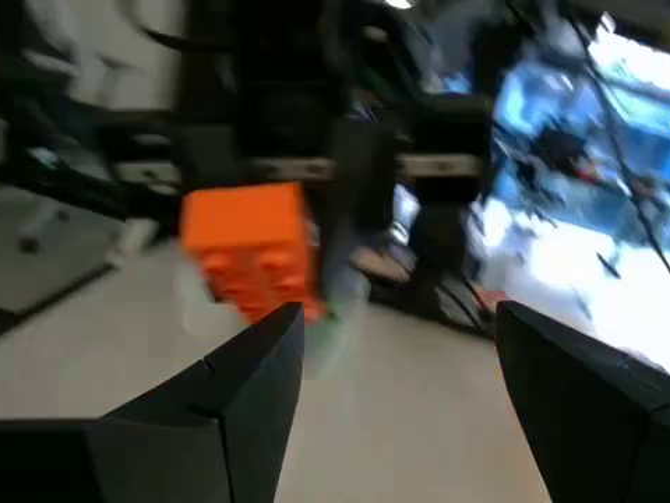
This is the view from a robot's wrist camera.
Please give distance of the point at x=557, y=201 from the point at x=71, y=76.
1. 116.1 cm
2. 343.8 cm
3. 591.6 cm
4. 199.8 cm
2
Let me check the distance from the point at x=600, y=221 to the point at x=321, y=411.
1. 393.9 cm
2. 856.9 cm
1
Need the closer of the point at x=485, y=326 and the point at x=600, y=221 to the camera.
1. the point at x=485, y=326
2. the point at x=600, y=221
1
